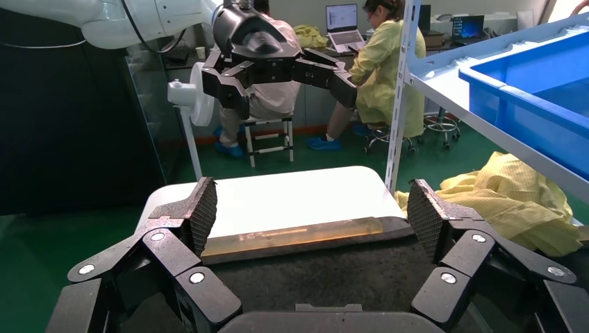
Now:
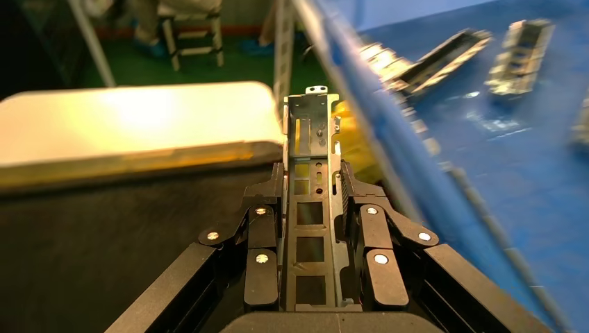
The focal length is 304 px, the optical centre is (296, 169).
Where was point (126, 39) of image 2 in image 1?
[208, 145]
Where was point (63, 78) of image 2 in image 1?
[164, 179]
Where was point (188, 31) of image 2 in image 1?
[262, 135]
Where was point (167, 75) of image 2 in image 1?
[245, 172]
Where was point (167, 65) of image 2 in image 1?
[245, 163]
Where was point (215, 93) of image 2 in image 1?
[328, 176]
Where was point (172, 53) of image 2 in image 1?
[251, 152]
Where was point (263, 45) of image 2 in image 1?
[330, 140]
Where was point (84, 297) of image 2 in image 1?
out of view
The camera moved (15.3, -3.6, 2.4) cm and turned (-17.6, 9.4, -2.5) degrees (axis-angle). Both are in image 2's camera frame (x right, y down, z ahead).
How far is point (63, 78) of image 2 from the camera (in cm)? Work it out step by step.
Match in image 1: (164, 179)
Lens distortion: small
Corrected for the turn = (164, 179) rotated by (17.6, -9.4, 2.5) degrees = (93, 72)
Parallax in x = 93 - 63 = 30 px
Pixels from centre = 93 - 296 = -203 px
Depth = (focal length * move right - pixels from centre * move ahead) / parallax = (304 * 15.3 - (-203) * 2.4) / 30 = (4651.2 - (-487.2)) / 30 = 5138.4 / 30 = 171.3 cm
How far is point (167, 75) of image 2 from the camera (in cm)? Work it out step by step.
Match in image 1: (245, 172)
Lens distortion: small
Corrected for the turn = (245, 172) rotated by (17.6, -9.4, 2.5) degrees = (190, 70)
Parallax in x = 190 - 167 = 23 px
Pixels from centre = 190 - 296 = -106 px
Depth = (focal length * move right - pixels from centre * move ahead) / parallax = (304 * 15.3 - (-106) * 2.4) / 23 = (4651.2 - (-254.4)) / 23 = 4905.6 / 23 = 213.3 cm
